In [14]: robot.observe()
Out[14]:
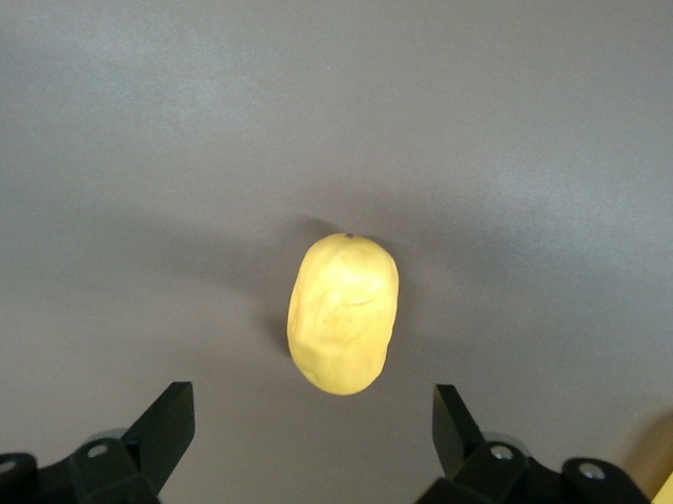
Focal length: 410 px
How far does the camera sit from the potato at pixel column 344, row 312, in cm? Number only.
19.7
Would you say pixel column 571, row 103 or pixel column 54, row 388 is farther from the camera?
pixel column 54, row 388
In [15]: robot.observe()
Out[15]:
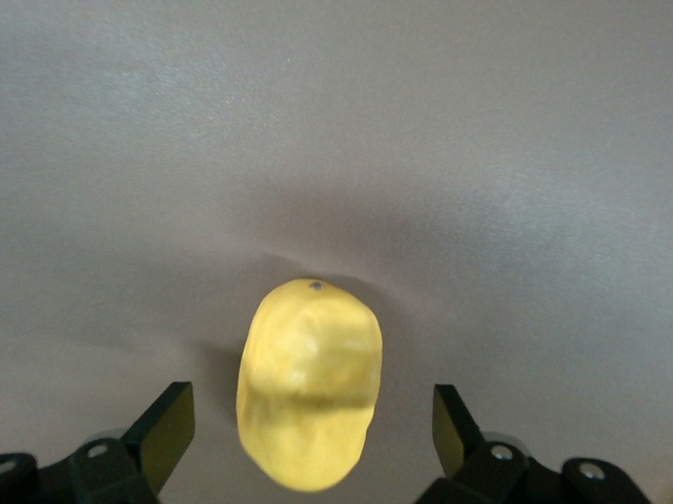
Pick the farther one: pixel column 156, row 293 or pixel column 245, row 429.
pixel column 156, row 293
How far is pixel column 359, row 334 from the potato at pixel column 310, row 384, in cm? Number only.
2.5
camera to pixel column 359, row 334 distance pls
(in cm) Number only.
15.3
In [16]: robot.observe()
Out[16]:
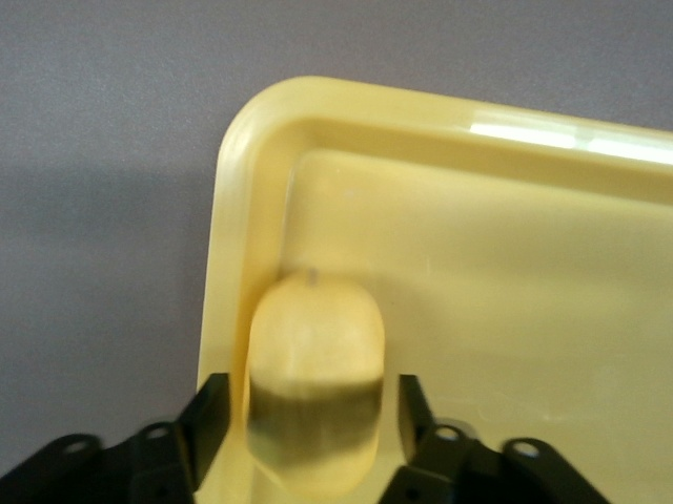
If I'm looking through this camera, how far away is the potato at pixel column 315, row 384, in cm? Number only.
15.3
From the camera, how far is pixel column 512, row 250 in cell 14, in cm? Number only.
24.3
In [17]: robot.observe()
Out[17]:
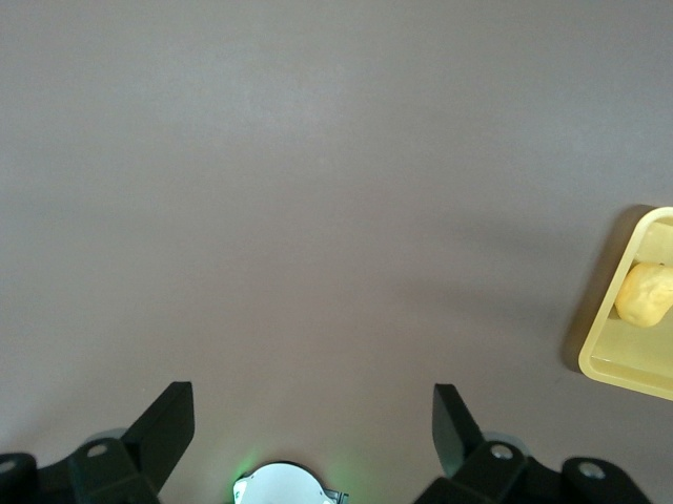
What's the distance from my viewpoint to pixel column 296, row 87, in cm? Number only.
57.1
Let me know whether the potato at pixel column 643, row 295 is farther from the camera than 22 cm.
Yes.
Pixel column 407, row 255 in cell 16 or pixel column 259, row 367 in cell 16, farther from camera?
pixel column 407, row 255 in cell 16
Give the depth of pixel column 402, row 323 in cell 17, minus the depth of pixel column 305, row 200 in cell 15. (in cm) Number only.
44.8
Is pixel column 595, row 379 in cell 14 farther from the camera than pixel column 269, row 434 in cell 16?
Yes.
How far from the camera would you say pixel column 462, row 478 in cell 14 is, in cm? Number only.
9.2
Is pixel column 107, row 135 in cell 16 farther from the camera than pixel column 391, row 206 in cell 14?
No.
